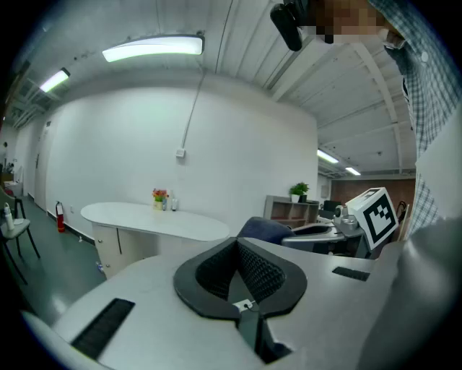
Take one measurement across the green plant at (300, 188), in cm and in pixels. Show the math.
True size: about 24.1 cm
Opposite edges: (289, 194), (307, 185)
Size in the image = sqrt((307 - 289)^2 + (194 - 185)^2) = 20 px
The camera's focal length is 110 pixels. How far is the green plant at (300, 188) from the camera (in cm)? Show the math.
Depth = focal length * true size / size in the image = 110 * 24.1 / 20 = 132.6 cm
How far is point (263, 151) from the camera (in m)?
1.254
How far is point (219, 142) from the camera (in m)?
1.133
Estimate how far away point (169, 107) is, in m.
0.986
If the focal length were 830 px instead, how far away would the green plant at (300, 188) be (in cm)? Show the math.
Depth = focal length * true size / size in the image = 830 * 24.1 / 20 = 1000.1 cm
